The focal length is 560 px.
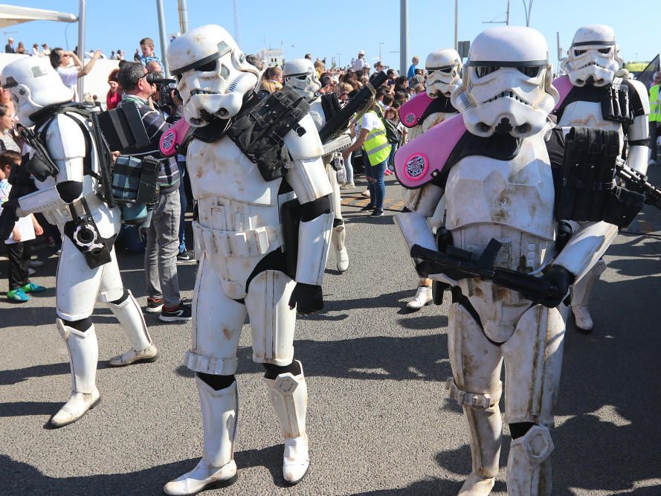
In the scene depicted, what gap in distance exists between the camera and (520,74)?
2027 mm

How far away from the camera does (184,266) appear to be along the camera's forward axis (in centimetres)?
654

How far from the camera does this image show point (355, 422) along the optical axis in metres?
3.41

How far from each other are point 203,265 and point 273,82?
4906 millimetres

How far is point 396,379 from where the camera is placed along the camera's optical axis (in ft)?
12.8

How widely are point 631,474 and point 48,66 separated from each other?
13.3 feet

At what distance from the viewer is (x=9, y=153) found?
6072mm

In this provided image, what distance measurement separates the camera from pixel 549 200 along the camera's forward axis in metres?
2.13

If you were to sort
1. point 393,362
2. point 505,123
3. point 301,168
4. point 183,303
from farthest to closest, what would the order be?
point 183,303 > point 393,362 > point 301,168 > point 505,123

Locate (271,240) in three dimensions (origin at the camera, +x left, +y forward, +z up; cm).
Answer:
(27, 260, 3)

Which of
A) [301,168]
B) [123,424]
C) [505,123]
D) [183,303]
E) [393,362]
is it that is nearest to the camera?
[505,123]

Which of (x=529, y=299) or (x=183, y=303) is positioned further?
(x=183, y=303)

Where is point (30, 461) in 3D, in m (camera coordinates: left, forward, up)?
(1.66, 3.15, -1.18)

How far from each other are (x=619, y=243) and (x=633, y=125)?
11.1ft

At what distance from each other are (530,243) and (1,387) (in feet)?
12.2

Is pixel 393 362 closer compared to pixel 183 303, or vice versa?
pixel 393 362

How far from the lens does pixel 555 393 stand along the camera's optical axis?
2228mm

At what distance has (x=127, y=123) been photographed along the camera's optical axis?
12.3 ft

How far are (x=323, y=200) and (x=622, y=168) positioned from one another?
81.8 inches

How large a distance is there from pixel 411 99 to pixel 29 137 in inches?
122

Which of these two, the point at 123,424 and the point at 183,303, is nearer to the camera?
the point at 123,424

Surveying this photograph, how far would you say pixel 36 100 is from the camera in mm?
3394

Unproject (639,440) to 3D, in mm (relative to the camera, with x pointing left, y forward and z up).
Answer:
(-1738, 3135, -1085)
